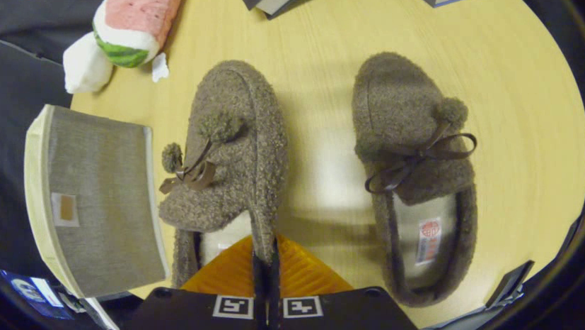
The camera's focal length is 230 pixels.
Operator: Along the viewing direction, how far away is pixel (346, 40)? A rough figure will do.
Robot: Around 9 inches.
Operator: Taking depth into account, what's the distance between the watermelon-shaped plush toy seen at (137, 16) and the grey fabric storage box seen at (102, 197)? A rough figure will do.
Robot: My estimate is 12 inches.
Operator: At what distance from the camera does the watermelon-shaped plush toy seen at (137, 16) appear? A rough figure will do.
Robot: It's roughly 8 inches from the lens.
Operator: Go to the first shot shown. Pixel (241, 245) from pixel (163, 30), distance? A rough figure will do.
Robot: Looks like 15 inches.
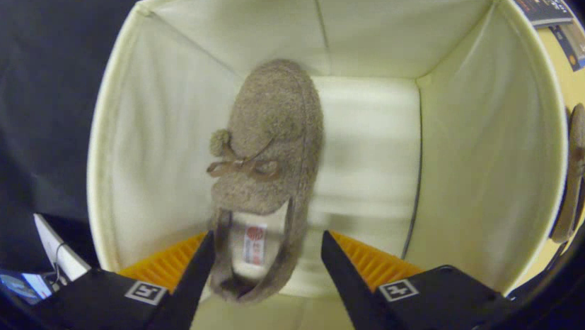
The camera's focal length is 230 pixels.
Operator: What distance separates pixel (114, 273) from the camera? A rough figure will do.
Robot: The depth is 3 inches.
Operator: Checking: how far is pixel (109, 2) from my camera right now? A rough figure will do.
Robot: Roughly 13 inches from the viewpoint.
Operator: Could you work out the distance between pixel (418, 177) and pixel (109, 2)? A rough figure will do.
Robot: I'd say 36 inches.
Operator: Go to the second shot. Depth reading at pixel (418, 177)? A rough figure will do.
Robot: Its depth is about 7 inches.
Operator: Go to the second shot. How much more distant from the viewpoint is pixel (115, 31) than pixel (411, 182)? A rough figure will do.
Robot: My estimate is 10 inches.
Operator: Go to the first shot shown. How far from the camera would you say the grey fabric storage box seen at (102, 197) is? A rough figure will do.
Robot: The depth is 8 inches.
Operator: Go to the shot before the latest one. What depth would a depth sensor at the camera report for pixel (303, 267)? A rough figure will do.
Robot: Its depth is about 4 inches.
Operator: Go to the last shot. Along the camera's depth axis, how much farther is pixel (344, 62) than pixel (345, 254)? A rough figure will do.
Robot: About 2 inches further away.
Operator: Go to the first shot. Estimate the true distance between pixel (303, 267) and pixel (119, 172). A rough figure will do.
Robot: Close to 11 inches.
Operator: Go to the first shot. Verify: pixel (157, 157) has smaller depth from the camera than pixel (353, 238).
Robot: No.
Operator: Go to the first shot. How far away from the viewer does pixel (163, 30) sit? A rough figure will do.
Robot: Pixel (163, 30) sits about 10 inches away.
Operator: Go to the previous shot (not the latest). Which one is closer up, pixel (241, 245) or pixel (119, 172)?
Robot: That would be pixel (241, 245).
